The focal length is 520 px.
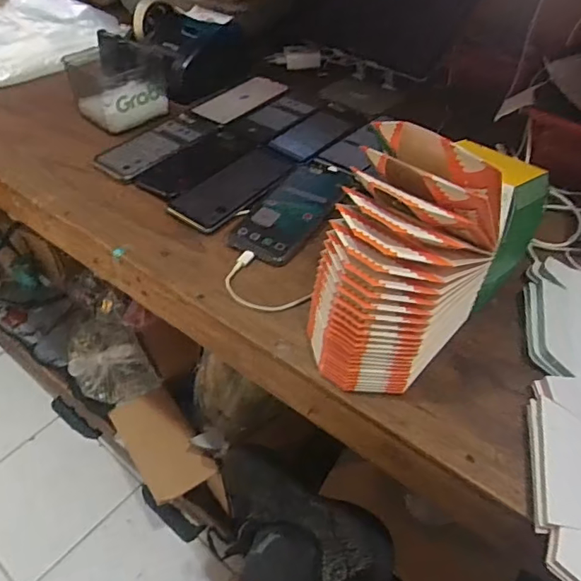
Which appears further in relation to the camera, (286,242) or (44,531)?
(44,531)

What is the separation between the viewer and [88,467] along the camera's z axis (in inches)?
48.63

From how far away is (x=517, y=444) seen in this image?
41.9 cm

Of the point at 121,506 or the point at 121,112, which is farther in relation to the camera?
the point at 121,506

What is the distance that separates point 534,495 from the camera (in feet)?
1.24

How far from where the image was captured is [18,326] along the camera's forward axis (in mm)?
1331

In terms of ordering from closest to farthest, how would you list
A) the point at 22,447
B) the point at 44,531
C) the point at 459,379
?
the point at 459,379
the point at 44,531
the point at 22,447

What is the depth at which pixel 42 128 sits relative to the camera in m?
0.77

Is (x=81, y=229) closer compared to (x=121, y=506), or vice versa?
(x=81, y=229)

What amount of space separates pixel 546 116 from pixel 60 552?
1227mm

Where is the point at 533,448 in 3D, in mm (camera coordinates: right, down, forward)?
(188, 122, 404)

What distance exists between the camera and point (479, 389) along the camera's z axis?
0.46 metres

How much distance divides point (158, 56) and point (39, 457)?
0.98 meters

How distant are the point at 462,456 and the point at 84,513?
1.03 metres

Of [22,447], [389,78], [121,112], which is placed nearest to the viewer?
[121,112]

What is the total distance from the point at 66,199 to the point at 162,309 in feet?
0.66

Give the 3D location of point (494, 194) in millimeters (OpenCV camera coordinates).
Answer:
(149, -70, 381)

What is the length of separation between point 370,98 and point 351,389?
514mm

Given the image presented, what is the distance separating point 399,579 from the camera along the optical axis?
2.621ft

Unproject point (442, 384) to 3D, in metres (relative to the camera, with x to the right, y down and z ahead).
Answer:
(0.135, 0.083, 0.464)

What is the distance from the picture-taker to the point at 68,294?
4.532 feet

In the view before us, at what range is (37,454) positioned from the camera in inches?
49.97

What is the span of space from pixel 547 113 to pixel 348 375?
49.9 centimetres
